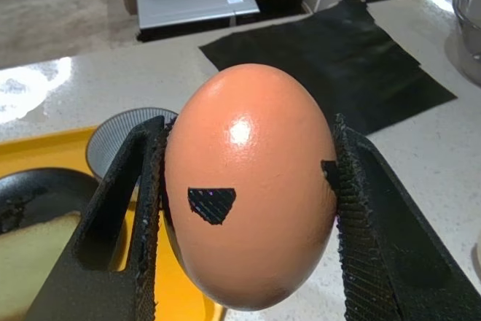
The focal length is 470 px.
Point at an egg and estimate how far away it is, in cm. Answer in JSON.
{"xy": [248, 146], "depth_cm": 9.6}
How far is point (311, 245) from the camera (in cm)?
10.4
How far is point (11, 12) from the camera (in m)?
2.54
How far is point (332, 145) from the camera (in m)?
0.11
